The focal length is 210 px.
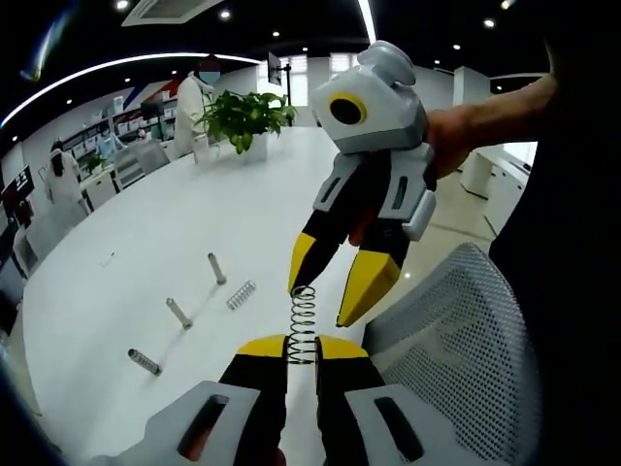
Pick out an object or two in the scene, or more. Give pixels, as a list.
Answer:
- mesh chair [456, 340]

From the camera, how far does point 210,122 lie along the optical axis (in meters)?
0.672

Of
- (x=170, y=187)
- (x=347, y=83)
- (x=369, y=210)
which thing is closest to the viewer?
(x=347, y=83)

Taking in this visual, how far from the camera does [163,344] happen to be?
21.2 cm

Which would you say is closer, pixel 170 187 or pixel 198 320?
pixel 198 320

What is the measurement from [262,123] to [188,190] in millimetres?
375

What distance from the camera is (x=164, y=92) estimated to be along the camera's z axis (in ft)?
10.946

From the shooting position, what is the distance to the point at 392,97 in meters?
0.098

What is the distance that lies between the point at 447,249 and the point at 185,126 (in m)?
2.399

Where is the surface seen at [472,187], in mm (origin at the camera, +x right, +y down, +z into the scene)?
(2836, -933, 2548)

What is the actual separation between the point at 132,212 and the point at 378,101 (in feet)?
2.575

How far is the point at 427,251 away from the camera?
1.576m

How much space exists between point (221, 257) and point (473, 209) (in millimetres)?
3235

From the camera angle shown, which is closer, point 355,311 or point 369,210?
point 355,311

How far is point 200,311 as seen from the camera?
263mm

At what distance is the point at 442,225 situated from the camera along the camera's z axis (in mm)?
1880

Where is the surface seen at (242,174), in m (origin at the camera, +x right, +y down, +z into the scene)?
(-0.234, -0.252, 0.703)

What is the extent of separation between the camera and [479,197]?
2585 mm
